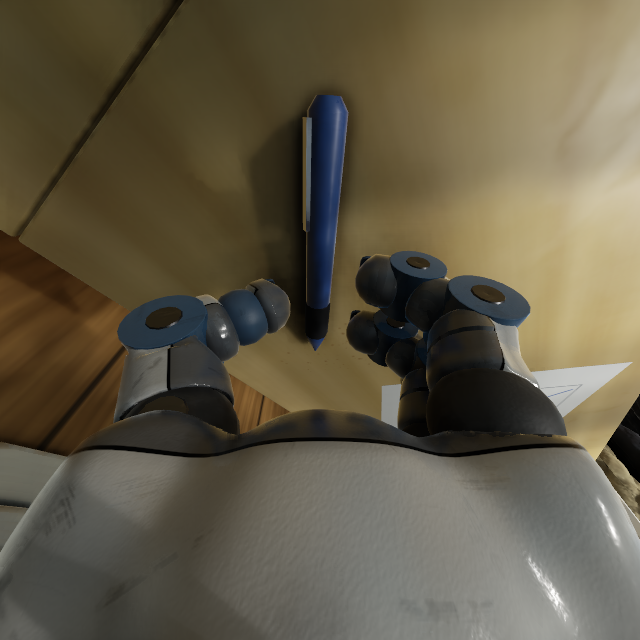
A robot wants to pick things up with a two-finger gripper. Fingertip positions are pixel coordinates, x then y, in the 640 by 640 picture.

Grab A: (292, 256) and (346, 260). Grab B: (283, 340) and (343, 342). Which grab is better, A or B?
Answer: A

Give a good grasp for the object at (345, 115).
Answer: [[286, 264], [351, 267]]

